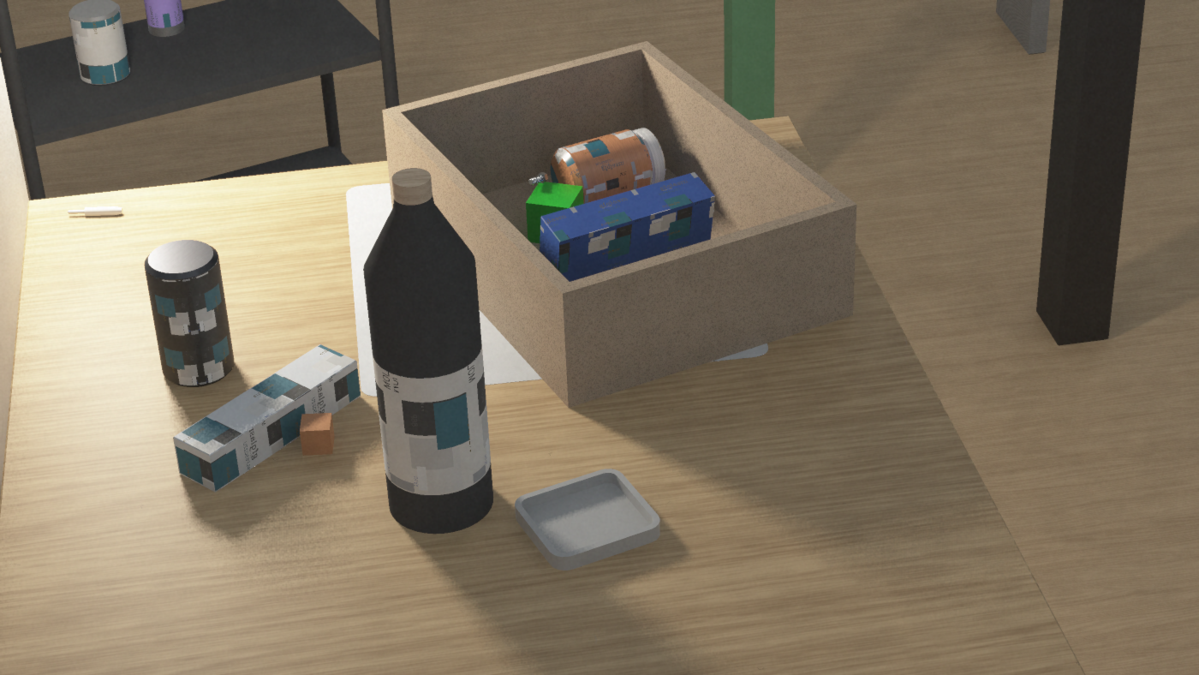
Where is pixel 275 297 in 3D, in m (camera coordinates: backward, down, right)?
(-2.143, -0.039, -0.314)

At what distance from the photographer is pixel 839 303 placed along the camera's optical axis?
2065 mm

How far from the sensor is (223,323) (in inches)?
78.86

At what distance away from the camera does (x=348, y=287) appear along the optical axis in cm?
215.4

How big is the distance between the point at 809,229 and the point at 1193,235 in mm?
2193

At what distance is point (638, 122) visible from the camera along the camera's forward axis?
7.689 feet

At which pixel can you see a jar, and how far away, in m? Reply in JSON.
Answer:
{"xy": [610, 164], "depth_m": 2.221}

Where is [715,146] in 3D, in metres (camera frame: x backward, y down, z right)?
(-2.209, -0.191, 0.116)

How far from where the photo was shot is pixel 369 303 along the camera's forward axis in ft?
5.680

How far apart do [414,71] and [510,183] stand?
2428 millimetres

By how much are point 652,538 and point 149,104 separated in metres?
1.656

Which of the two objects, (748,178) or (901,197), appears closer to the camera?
(748,178)

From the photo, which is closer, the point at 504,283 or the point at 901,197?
the point at 504,283

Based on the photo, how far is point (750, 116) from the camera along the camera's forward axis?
3.983 metres

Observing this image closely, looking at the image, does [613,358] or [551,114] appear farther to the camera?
[551,114]

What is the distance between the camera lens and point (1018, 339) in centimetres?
374.4

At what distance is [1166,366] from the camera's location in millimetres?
3662

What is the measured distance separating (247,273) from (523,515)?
19.94 inches

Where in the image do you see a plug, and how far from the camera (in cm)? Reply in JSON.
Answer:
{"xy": [98, 211], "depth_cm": 228.4}
